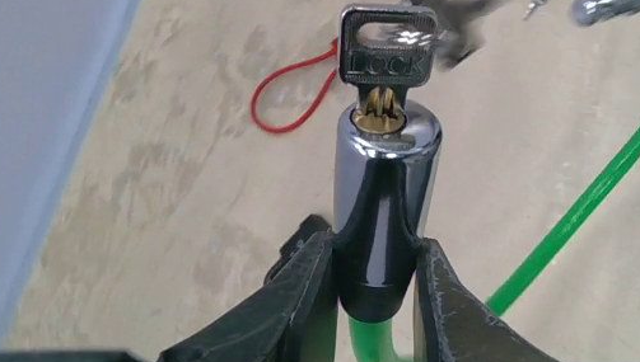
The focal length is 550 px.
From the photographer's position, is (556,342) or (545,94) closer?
(556,342)

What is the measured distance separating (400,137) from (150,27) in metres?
0.630

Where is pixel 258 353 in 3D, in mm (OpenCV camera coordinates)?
(-8, 23, 75)

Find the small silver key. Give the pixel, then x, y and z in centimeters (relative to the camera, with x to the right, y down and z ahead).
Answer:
(388, 60), at (1.3, -2.3, 10.2)

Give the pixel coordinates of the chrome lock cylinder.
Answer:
(383, 182)

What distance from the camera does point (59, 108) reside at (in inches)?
27.08

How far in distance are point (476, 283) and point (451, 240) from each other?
0.138 feet

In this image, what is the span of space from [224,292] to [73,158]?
277 millimetres

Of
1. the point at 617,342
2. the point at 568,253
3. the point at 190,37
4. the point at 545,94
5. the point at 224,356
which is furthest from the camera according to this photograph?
the point at 190,37

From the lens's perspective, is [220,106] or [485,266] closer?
[485,266]

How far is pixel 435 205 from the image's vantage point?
474mm

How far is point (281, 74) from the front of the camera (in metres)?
0.575

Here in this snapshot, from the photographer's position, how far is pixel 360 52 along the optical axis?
10.1cm

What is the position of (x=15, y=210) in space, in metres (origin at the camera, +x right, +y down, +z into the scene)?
(-0.343, 0.032, 0.685)

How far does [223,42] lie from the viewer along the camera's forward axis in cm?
62.0

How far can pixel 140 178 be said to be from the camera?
0.635 metres

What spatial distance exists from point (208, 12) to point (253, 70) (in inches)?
4.13

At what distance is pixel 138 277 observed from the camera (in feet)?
1.998

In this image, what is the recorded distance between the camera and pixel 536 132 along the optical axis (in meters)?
0.444
